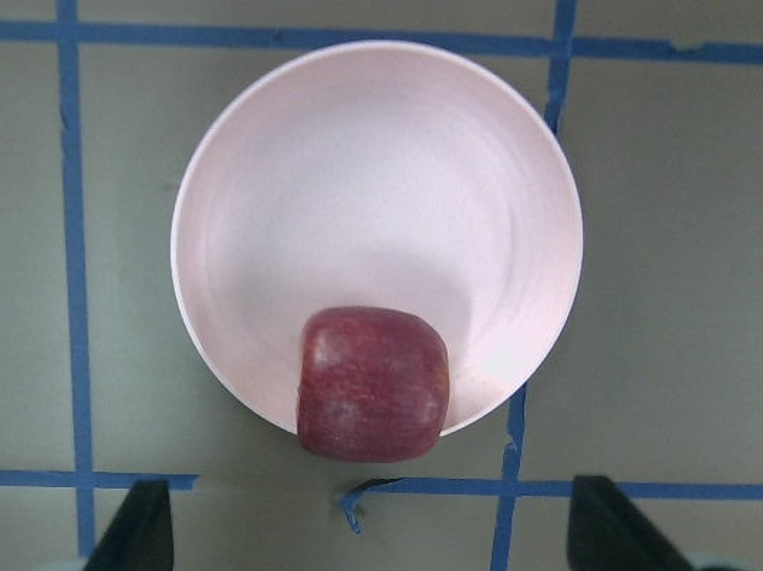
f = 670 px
- In the photo, compared with the dark red fruit at 375,375, is the plate at 380,173 down or up?
- Up.
- Tell me: does a rightward step of the gripper take it toward the plate at 380,173?
- Yes.
